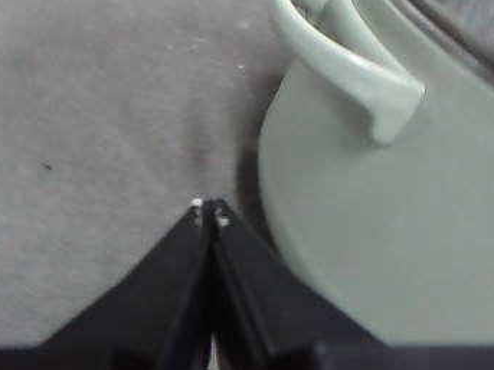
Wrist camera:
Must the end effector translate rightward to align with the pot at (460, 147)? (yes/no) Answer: Yes
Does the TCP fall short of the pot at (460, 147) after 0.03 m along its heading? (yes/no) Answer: Yes
